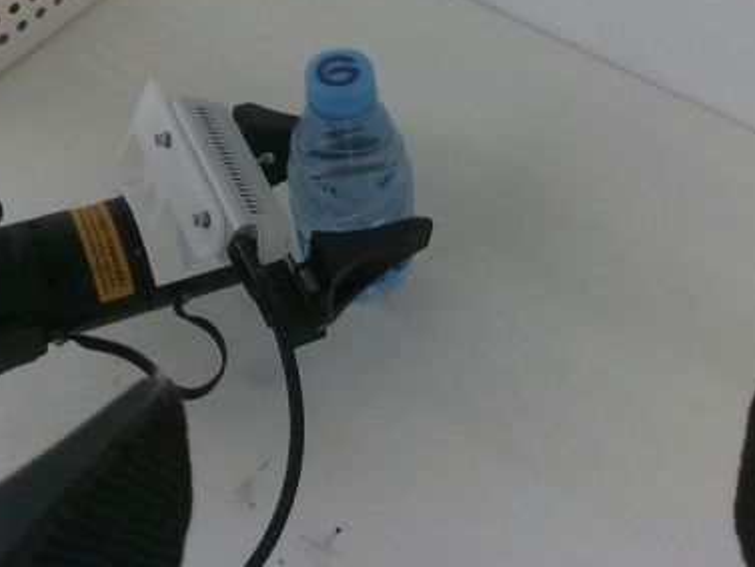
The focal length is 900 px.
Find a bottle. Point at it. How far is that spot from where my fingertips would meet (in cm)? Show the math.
Where the fingertips would meet: pixel (467, 445), depth ≈ 11.9 cm
Bottle: pixel (347, 159), depth ≈ 41.9 cm
Forward = object depth − fingertip depth = 41.9 − 11.9 = 30.0 cm
Right of the fingertips ≈ -3.9 cm
Down from the fingertips ≈ -5.2 cm
Total distance = √(forward² + right² + down²) = √(30.0² + (-3.9)² + (-5.2)²) = 30.7 cm
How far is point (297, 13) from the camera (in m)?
0.653
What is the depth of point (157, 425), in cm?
10.5
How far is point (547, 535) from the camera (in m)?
0.461
